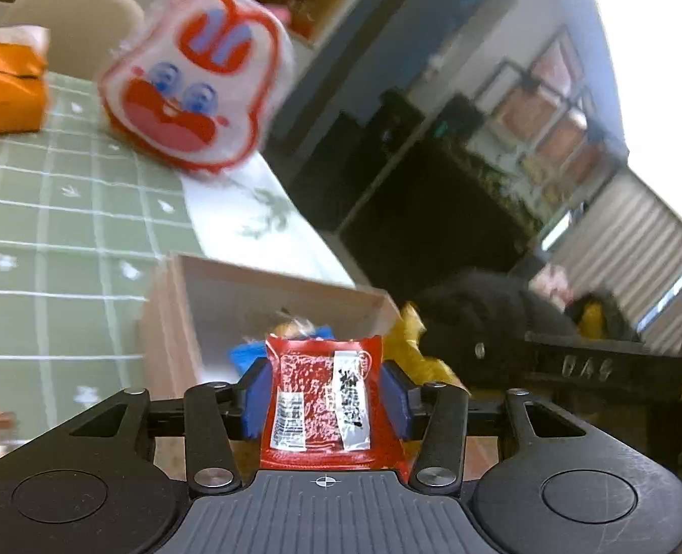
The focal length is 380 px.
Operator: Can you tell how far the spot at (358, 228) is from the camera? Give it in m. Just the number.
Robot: 2.43
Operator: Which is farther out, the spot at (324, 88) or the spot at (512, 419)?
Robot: spot at (324, 88)
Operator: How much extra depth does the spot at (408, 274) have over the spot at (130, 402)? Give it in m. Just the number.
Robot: 2.09
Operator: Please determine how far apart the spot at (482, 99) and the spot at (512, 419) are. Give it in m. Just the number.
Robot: 2.53
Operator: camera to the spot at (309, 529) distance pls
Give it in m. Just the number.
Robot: 0.05
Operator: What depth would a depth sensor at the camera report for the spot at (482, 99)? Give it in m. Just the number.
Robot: 2.14
